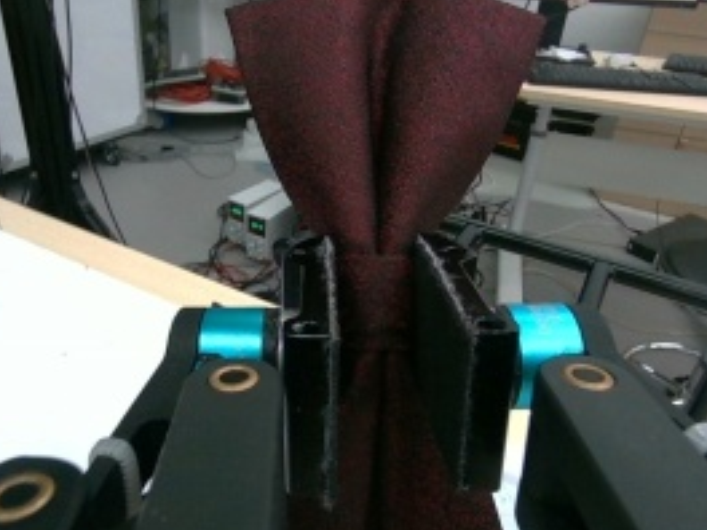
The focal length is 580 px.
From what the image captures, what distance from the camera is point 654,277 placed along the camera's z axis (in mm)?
192

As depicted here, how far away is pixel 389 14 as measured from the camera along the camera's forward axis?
0.316 ft

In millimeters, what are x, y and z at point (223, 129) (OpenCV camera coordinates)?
(-627, -649, 2752)

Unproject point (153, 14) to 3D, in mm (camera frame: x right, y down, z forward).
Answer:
(-935, -1172, 2649)

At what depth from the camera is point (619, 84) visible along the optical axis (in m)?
1.278

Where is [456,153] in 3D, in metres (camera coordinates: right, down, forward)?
(0.017, -0.019, 0.098)

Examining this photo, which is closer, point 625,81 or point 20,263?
point 20,263

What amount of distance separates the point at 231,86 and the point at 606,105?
1874mm

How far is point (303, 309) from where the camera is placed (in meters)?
0.085

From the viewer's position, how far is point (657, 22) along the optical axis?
6.561ft

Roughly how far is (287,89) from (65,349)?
0.385 metres

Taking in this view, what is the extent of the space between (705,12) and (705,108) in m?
1.000

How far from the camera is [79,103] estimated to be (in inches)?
82.64

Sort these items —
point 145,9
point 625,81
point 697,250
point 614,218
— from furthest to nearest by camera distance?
point 145,9
point 614,218
point 625,81
point 697,250

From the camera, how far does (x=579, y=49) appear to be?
155.1 cm

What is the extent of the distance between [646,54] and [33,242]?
2.105 metres

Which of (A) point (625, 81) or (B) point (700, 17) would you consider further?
(B) point (700, 17)

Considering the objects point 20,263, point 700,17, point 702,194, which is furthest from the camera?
point 700,17

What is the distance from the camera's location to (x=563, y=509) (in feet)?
0.225

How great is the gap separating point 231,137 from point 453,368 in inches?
106.92

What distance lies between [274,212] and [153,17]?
61.53 inches

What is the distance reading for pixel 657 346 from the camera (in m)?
1.531

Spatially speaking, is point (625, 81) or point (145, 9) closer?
point (625, 81)
